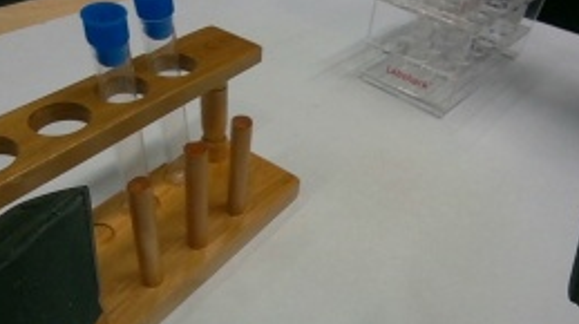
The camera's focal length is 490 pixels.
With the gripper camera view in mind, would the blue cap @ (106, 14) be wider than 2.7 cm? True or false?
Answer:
False
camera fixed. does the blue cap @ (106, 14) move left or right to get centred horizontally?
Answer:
Right
